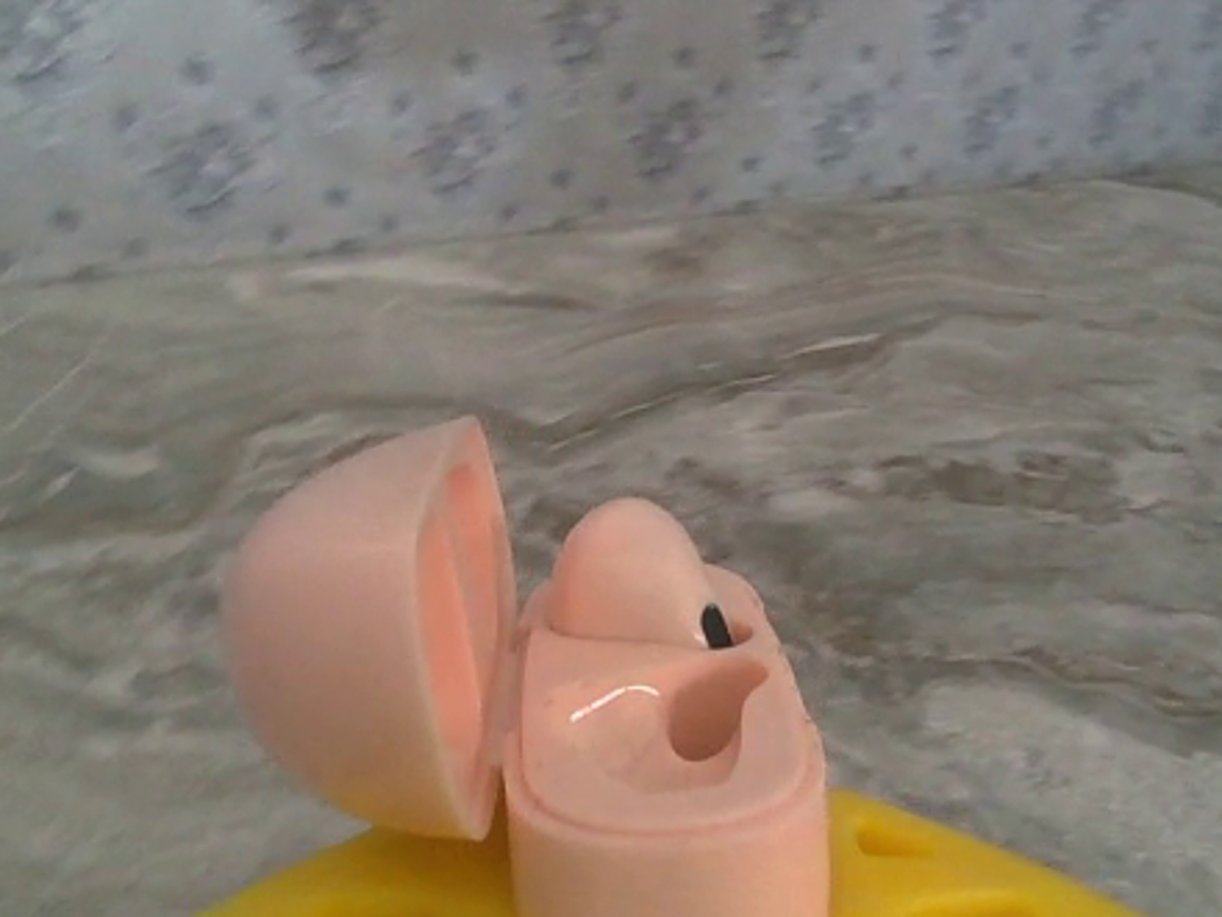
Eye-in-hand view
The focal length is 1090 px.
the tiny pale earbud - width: 12 mm
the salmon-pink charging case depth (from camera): 73 mm
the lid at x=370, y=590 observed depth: 65 mm
